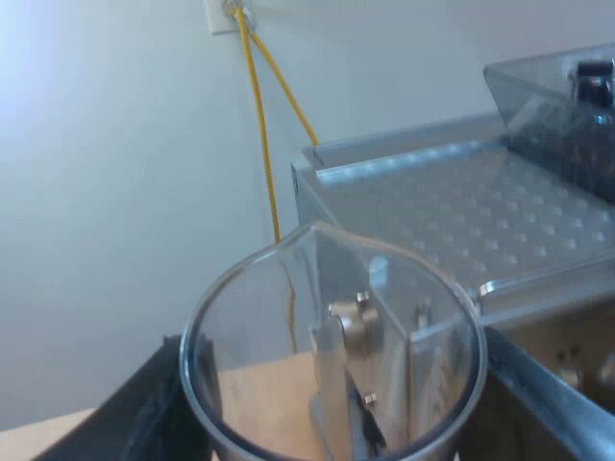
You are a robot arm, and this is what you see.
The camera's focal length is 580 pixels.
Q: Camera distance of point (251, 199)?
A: 115.6 centimetres
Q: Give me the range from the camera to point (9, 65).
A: 98.2 centimetres
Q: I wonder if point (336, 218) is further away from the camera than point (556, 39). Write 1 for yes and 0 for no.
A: 0
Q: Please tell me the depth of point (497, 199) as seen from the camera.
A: 38.4 centimetres
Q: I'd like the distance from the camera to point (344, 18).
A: 109.1 centimetres
